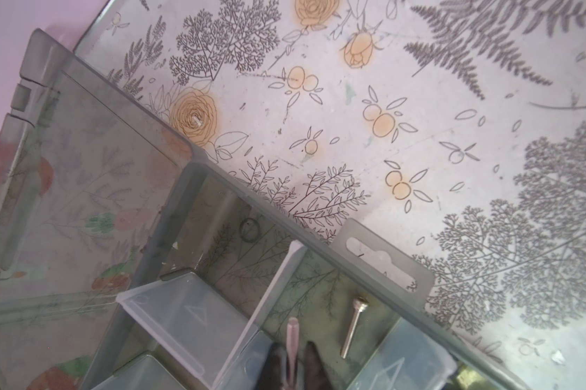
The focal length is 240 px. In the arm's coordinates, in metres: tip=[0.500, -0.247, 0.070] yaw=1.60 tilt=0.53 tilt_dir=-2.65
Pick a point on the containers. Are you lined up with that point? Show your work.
Containers: at (317, 291)
Spot straight below the gripper: (296, 350)
Error right in the image ≈ -0.001 m
Error up in the image ≈ 0.007 m
Image right, in the arm's axes = (cos(yaw), sin(yaw)) = (cos(1.60), sin(1.60)) = (-0.029, 1.000)
Image up, in the arm's axes = (-sin(yaw), cos(yaw)) = (-1.000, -0.029)
Move = error right × image right + error up × image up = -0.001 × (-0.029, 1.000) + 0.007 × (-1.000, -0.029) = (-0.007, -0.001) m
New position = tip + move = (0.500, -0.247) + (-0.007, -0.001) = (0.493, -0.248) m
Distance to move = √((-0.007)² + (-0.001)²) = 0.007 m
Lined up (within 0.02 m)? 0.007 < 0.02, so yes
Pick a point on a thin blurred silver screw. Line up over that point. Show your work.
Thin blurred silver screw: at (293, 333)
Spot straight below the gripper: (296, 350)
Error right in the image ≈ -0.002 m
Error up in the image ≈ 0.005 m
Image right, in the arm's axes = (cos(yaw), sin(yaw)) = (cos(1.60), sin(1.60)) = (-0.029, 1.000)
Image up, in the arm's axes = (-sin(yaw), cos(yaw)) = (-1.000, -0.029)
Move = error right × image right + error up × image up = -0.002 × (-0.029, 1.000) + 0.005 × (-1.000, -0.029) = (-0.005, -0.002) m
New position = tip + move = (0.500, -0.247) + (-0.005, -0.002) = (0.495, -0.249) m
Distance to move = √((-0.005)² + (-0.002)²) = 0.005 m
Lined up already (within 0.02 m)? 0.005 < 0.02, so yes
